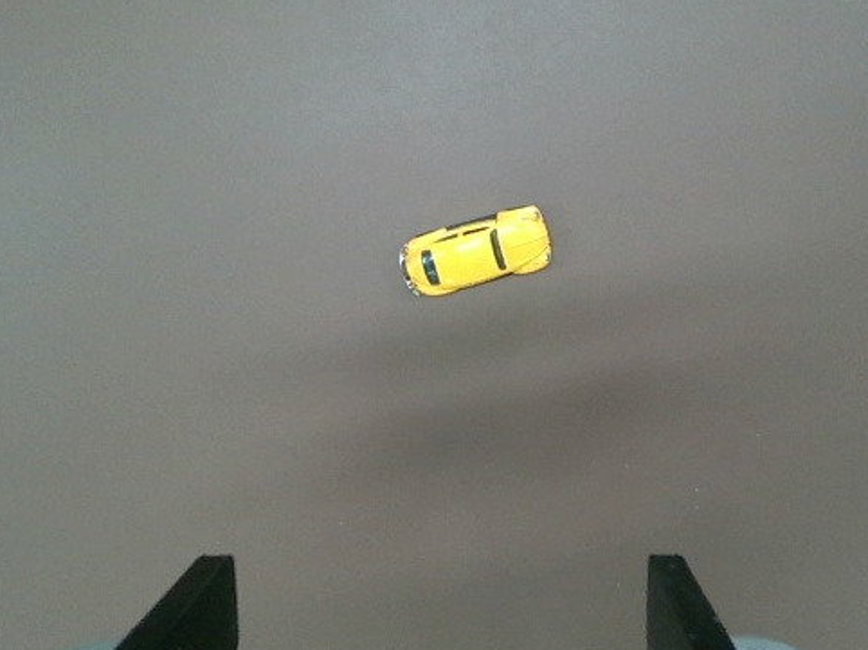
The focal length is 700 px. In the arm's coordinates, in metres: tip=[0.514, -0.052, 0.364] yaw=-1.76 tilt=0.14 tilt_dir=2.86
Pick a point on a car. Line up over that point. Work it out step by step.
Car: pixel (478, 249)
Where the gripper would land: (480, 280)
Offset right in the image ≈ -0.001 m
Offset up in the image ≈ 0.023 m
Image right, in the arm's axes = (cos(yaw), sin(yaw)) = (cos(-1.76), sin(-1.76)) = (-0.188, -0.982)
Image up, in the arm's axes = (-sin(yaw), cos(yaw)) = (0.982, -0.188)
Move = offset right × image right + offset up × image up = -0.001 × (-0.188, -0.982) + 0.023 × (0.982, -0.188) = (0.023, -0.003) m
Goal = tip + move = (0.514, -0.052) + (0.023, -0.003) = (0.537, -0.055) m
Distance to move = √(0.023² + (-0.003)²) = 0.023 m
Lined up before the move (within 0.02 m)? 0.023 ≥ 0.02, so no
